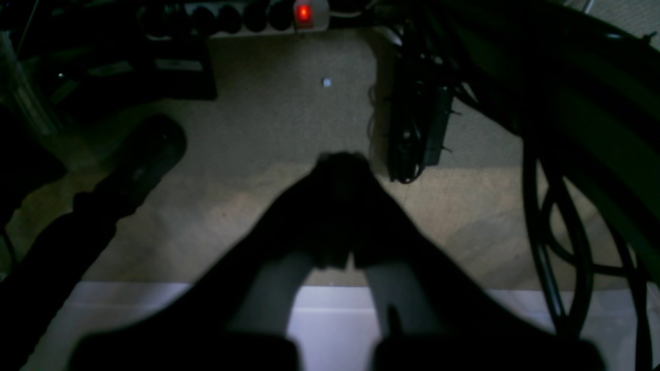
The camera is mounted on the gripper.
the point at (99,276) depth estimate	1135 millimetres
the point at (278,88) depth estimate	651 millimetres
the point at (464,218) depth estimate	898 millimetres
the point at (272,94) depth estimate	661 millimetres
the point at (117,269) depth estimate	1102 millimetres
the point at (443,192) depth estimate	838 millimetres
